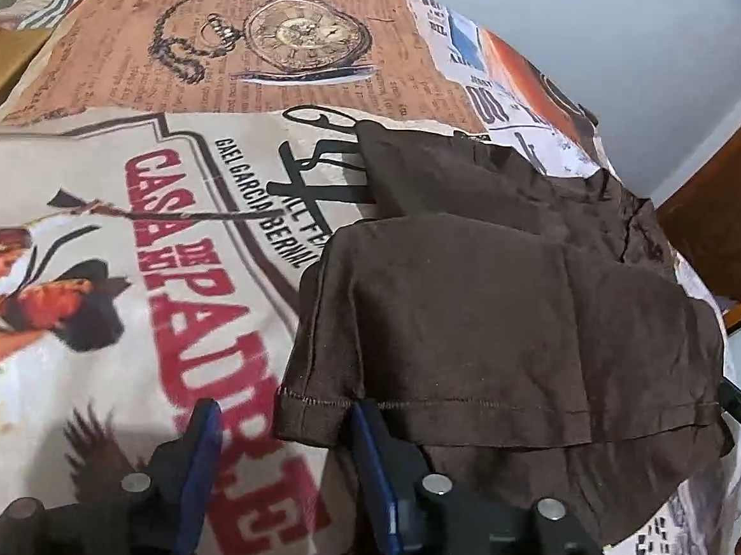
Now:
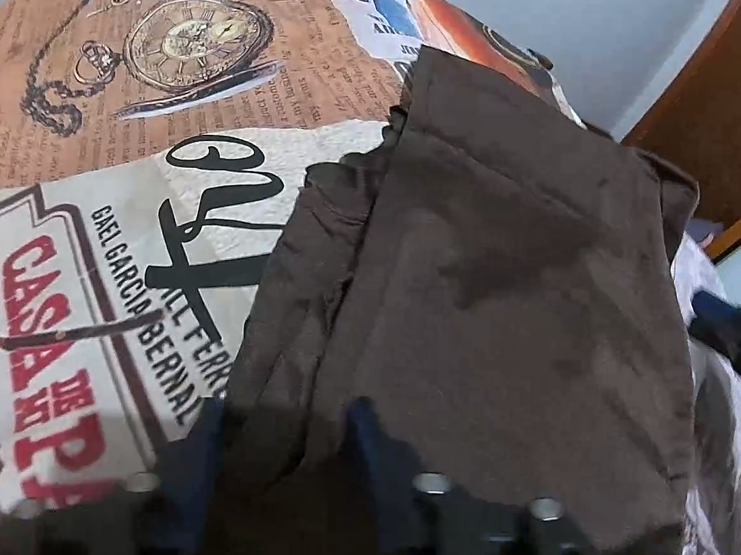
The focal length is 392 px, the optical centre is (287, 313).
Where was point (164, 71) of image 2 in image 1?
[278, 53]
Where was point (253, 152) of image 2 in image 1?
[355, 123]
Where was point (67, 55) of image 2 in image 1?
[193, 21]
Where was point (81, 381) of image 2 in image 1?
[206, 246]
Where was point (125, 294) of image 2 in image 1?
[248, 196]
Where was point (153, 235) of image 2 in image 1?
[274, 162]
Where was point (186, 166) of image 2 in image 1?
[302, 123]
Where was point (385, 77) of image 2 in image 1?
[458, 96]
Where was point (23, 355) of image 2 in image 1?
[147, 224]
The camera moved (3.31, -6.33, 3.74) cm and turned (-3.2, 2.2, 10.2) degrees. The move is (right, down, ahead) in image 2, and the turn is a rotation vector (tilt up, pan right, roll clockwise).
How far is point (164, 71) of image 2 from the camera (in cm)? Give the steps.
Same point in image 1: (278, 53)
Lens distortion: too large to triangulate
Depth by eye ≈ 25.7 cm
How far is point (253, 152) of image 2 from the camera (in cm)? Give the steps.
Same point in image 1: (355, 123)
Lens distortion: too large to triangulate
Depth by eye ≈ 21.2 cm
